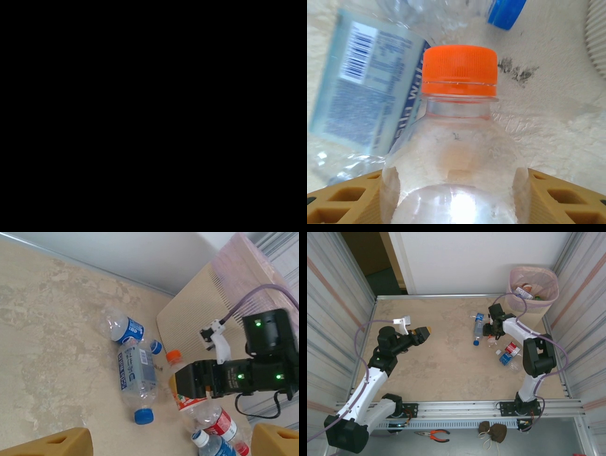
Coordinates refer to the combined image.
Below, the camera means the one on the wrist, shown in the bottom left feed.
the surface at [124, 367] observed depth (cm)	47.2
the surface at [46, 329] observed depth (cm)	43.2
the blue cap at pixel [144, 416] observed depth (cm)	41.9
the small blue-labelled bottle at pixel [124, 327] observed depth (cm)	49.2
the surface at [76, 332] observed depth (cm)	47.4
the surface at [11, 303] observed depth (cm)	41.6
